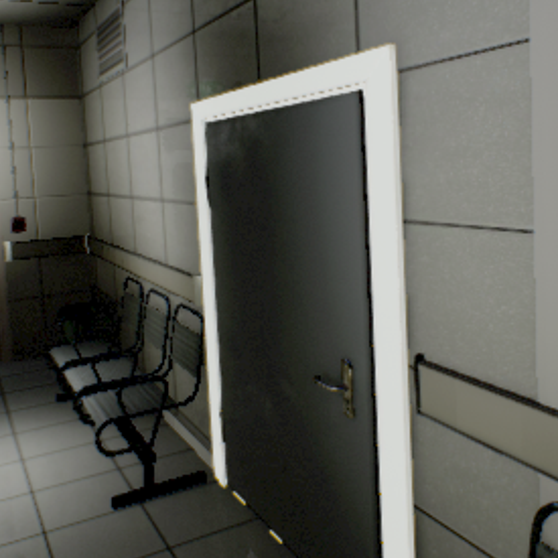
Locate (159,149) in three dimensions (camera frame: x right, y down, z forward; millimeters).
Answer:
(-808, -907, 4398)

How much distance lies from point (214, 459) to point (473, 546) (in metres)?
2.20

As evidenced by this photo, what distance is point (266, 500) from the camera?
132 inches

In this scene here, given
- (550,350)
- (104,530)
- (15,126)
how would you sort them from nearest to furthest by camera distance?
(550,350) → (104,530) → (15,126)

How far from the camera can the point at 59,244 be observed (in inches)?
263

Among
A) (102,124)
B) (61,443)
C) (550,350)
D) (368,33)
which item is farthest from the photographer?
(102,124)

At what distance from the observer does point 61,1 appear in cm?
537

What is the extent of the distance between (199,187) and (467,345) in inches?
83.9

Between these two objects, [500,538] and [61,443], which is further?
[61,443]

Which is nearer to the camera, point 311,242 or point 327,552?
point 311,242

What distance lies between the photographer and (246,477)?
3568 mm

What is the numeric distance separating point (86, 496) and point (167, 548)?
2.63ft

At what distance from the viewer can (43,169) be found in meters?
6.55

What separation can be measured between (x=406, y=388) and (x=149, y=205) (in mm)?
3064

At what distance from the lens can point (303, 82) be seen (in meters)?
2.49

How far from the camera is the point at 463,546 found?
2.09 metres

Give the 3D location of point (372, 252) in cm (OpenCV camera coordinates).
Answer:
(33, -10, 223)

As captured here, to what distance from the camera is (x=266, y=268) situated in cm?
302

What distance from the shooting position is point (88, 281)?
6.92m

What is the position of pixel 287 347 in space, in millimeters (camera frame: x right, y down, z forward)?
(43, 289, 2934)

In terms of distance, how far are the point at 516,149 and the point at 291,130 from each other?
3.85 ft

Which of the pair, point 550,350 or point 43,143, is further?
point 43,143

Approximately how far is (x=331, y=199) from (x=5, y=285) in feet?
16.5
